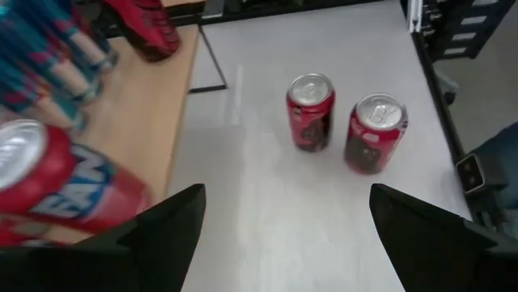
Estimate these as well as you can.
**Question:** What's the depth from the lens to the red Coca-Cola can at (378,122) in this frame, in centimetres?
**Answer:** 29.4 cm.

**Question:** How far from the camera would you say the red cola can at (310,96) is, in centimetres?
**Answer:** 32.6 cm.

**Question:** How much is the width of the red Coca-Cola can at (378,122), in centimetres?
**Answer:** 5.9 cm.

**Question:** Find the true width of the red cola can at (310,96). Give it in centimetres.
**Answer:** 5.6 cm.

